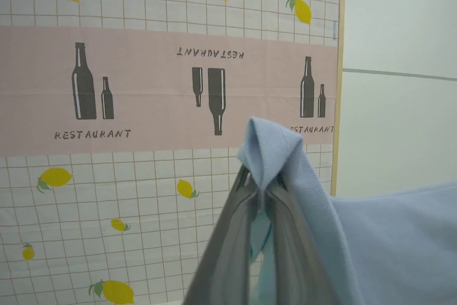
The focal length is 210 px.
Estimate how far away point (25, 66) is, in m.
0.45
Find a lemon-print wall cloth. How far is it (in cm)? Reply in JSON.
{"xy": [100, 218], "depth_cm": 53.4}
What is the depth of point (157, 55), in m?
0.51
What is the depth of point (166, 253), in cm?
59.0
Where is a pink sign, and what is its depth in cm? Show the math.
Position in the image: (94, 90)
Edges: (160, 32), (160, 149)
Apparent size = 149 − 32 = 117 px
Actual size ≈ 29.5 cm
Depth = focal length × actual size ÷ apparent size = 210 × 29.5 ÷ 117 = 52.9 cm
